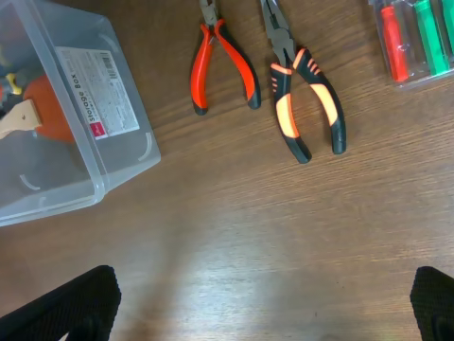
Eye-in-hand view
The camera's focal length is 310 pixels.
From the fingertips, the distance to the pliers @ (215, 25) comes to 10in.
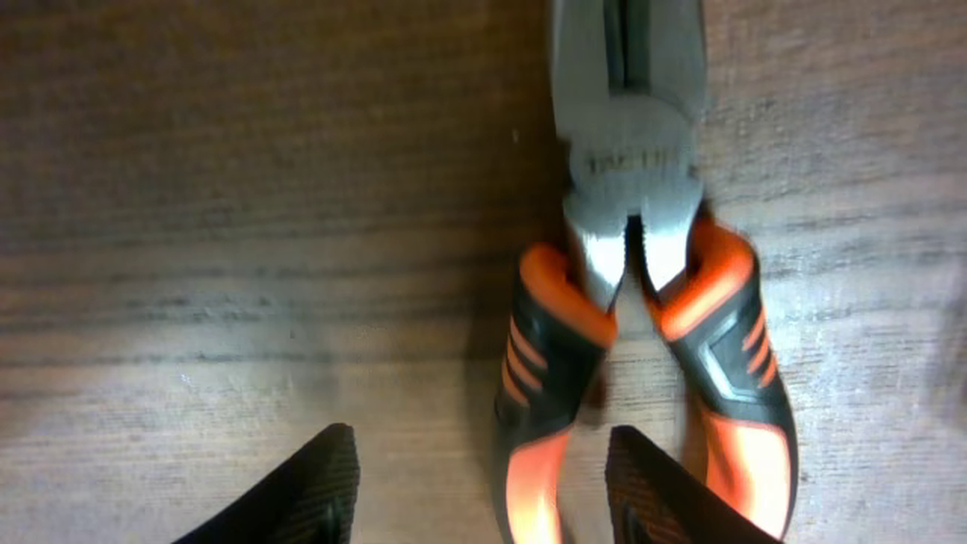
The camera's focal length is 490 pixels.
From the fingertips, the distance to the pliers @ (626, 43) comes to 3in.
